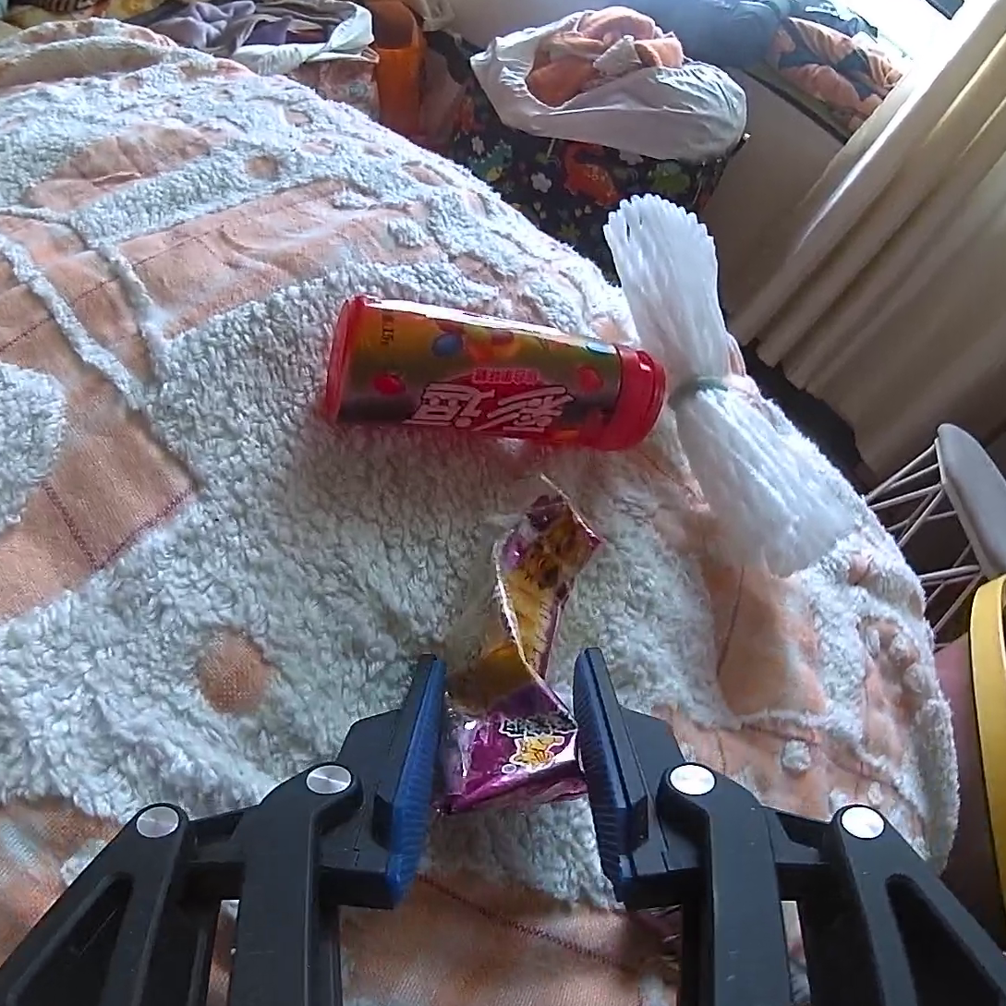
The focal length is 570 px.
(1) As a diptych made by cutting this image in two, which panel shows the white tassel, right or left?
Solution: Right
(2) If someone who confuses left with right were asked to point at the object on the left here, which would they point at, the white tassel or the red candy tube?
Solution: The white tassel
